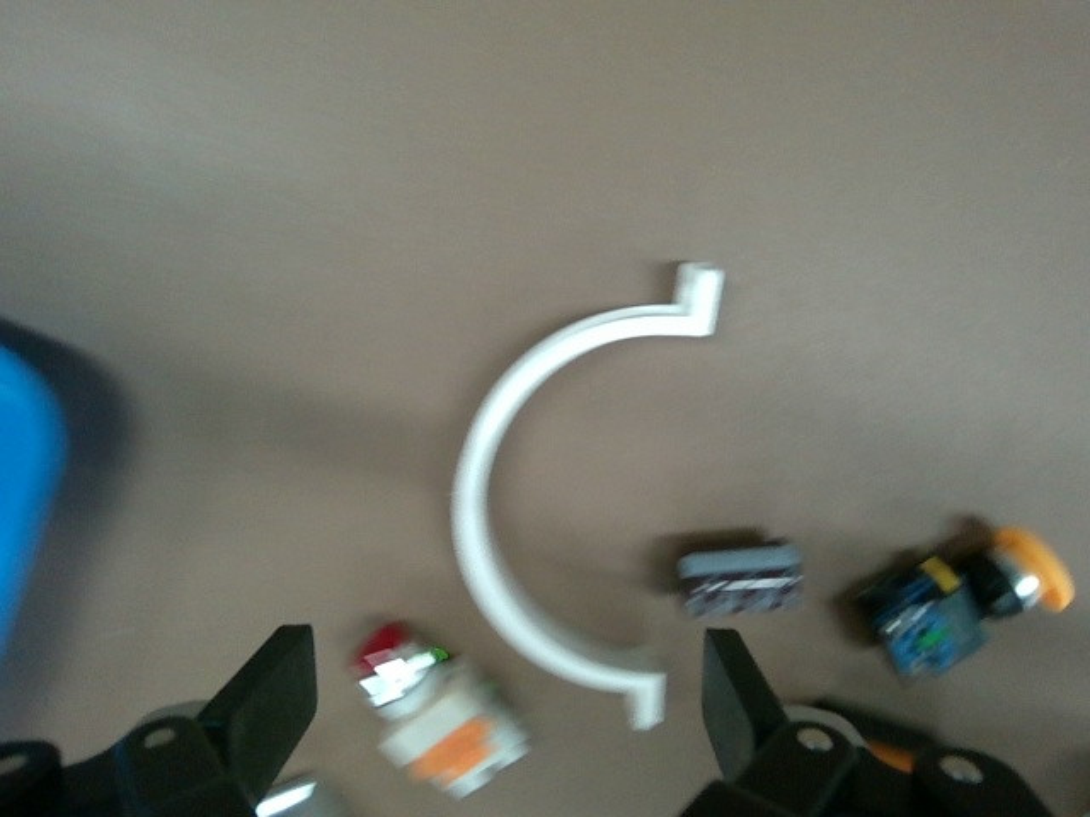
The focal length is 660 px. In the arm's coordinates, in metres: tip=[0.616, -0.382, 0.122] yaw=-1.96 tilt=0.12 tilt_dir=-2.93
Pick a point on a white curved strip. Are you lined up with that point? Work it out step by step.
White curved strip: at (472, 509)
Spot straight below the gripper: (506, 508)
Error right in the image ~ -0.013 m
Error up in the image ~ 0.008 m
Image right, in the arm's axes = (cos(yaw), sin(yaw)) = (cos(-1.96), sin(-1.96)) = (-0.379, -0.925)
Image up, in the arm's axes = (-sin(yaw), cos(yaw)) = (0.925, -0.379)
Move = error right * image right + error up * image up = -0.013 * (-0.379, -0.925) + 0.008 * (0.925, -0.379) = (0.012, 0.009) m
Goal = tip + move = (0.616, -0.382) + (0.012, 0.009) = (0.628, -0.373) m
Distance to move = sqrt(0.012**2 + 0.009**2) = 0.015 m
Lined up (within 0.02 m)? 0.015 < 0.02, so yes
